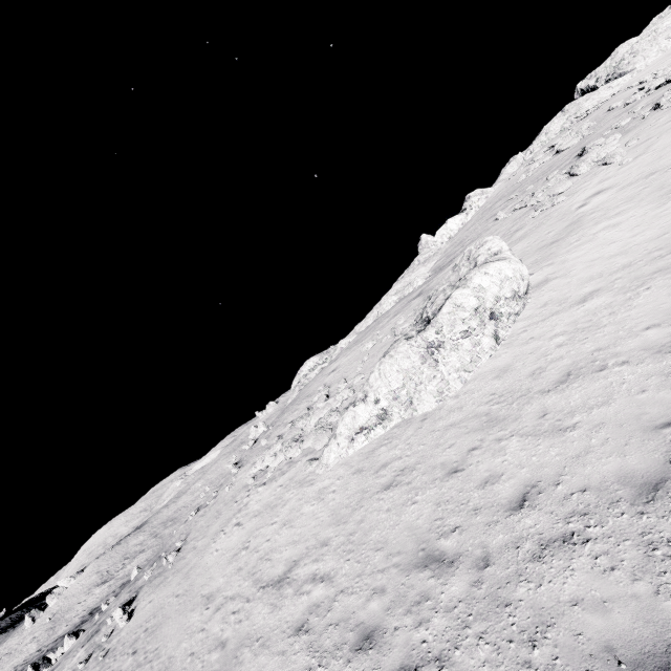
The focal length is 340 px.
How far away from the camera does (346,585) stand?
8.10 meters

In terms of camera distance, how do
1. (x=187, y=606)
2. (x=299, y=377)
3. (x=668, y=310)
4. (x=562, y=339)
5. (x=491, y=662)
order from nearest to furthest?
(x=491, y=662), (x=668, y=310), (x=562, y=339), (x=187, y=606), (x=299, y=377)

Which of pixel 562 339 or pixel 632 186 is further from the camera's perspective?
pixel 632 186

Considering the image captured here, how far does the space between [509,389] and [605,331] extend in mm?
3131

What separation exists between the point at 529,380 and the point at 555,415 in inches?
78.8

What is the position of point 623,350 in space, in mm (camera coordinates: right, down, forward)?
(7459, 394, 8695)

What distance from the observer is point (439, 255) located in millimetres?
30875

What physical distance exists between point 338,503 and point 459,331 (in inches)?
299

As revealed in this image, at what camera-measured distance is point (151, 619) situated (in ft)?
44.4

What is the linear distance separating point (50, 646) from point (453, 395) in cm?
7107

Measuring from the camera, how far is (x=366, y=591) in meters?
7.56

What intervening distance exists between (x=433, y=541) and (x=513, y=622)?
2.42 metres

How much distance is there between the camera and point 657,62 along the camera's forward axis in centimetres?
4678

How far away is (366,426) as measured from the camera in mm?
13469

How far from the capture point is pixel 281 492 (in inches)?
582

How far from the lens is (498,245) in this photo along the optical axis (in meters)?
17.5

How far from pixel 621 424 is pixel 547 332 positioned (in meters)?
5.22

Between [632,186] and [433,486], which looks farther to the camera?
[632,186]

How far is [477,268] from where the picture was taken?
1370 cm

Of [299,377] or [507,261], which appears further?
[299,377]

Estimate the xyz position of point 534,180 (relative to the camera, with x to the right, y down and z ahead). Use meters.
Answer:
(16.80, -13.08, 28.38)

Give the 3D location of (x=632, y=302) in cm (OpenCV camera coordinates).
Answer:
(896, -100, 1011)

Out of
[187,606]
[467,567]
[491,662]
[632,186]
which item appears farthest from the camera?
[632,186]
